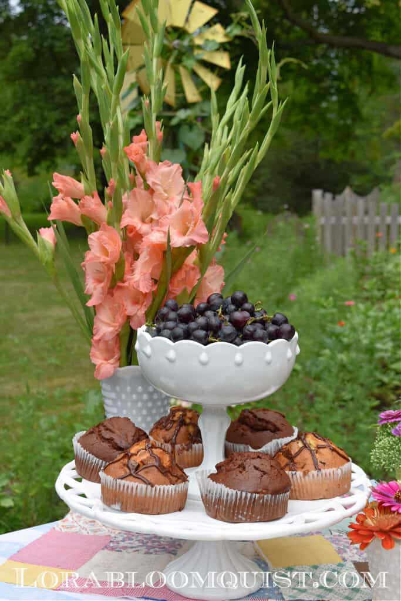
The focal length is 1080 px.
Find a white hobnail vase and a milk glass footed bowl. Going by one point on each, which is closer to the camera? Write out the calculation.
White hobnail vase: at (133, 397), depth ~ 135.6 cm
Milk glass footed bowl: at (215, 380), depth ~ 114.8 cm
Depths: 114.8 < 135.6
Closer: milk glass footed bowl
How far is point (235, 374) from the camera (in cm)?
114.6
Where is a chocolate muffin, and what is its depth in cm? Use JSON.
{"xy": [246, 489], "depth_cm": 112.1}
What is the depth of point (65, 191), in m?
1.334
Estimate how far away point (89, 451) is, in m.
1.244
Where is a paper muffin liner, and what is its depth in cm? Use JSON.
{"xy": [239, 502], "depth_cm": 111.7}
